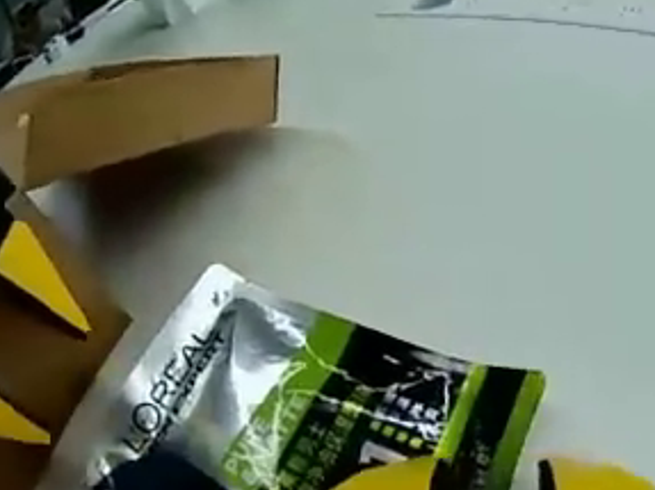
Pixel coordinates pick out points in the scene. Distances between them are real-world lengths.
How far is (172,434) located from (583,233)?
0.18 meters

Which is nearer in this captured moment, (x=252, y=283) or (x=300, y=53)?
(x=252, y=283)

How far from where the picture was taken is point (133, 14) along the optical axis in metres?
0.94

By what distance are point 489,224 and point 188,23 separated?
0.60 meters

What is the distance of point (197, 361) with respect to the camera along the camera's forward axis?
0.20 metres

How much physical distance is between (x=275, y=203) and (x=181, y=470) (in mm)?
138

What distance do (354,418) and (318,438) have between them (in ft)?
0.05

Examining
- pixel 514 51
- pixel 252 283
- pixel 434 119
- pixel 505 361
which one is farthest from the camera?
pixel 514 51

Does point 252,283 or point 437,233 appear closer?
point 437,233

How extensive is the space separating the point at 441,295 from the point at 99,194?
0.29 m

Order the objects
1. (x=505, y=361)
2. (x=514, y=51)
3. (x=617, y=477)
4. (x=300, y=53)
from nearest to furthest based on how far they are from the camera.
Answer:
1. (x=617, y=477)
2. (x=505, y=361)
3. (x=514, y=51)
4. (x=300, y=53)

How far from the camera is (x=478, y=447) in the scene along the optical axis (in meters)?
0.13

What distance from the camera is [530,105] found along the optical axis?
0.761 feet

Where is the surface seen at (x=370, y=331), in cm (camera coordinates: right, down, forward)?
(1.5, 3.2, 17.5)

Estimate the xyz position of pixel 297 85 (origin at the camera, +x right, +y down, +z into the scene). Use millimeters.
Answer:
(-26, -114, 338)

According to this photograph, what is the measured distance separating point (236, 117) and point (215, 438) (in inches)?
6.48

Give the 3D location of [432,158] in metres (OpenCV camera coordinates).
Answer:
(0.050, -0.043, 0.230)

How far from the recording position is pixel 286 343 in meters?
0.19

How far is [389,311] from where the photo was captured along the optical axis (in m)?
0.18

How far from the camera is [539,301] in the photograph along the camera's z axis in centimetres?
15.7

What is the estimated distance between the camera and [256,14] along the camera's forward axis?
52.2 centimetres

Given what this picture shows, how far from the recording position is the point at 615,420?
119 millimetres

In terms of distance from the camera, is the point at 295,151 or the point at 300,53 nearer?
the point at 295,151
